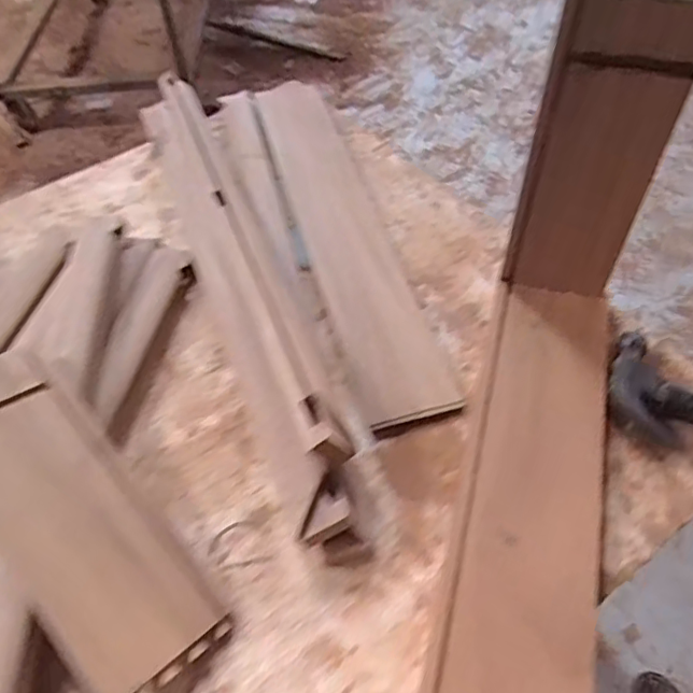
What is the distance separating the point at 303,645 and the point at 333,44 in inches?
84.14

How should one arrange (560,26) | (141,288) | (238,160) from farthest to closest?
1. (238,160)
2. (141,288)
3. (560,26)

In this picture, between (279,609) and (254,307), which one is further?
(254,307)

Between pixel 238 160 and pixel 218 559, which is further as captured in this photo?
pixel 238 160

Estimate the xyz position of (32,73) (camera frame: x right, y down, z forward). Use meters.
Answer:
(-1.162, -1.011, 2.278)

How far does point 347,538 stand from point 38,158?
193.5 cm

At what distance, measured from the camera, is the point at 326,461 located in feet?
1.67

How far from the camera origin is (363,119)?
2.07m

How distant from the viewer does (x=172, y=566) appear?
49.8cm

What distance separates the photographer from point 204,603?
0.49 meters

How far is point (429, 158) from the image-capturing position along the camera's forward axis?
194.7 centimetres

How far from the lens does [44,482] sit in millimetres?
496

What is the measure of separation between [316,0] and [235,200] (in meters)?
2.00

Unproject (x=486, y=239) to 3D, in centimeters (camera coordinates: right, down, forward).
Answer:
(17.3, -13.2, 75.5)

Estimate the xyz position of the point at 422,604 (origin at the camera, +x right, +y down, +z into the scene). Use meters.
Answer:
(0.061, 0.208, 0.496)

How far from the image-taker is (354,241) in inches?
29.08

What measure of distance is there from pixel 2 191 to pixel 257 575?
190.5 centimetres

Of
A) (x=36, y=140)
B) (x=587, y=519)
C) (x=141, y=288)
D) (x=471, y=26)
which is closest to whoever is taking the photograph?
(x=587, y=519)

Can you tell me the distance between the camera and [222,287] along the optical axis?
654mm

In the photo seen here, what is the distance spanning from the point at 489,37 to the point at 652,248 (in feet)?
3.29

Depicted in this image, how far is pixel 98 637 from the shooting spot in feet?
1.50

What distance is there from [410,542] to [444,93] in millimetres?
1879

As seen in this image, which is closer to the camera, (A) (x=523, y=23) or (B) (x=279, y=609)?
(B) (x=279, y=609)
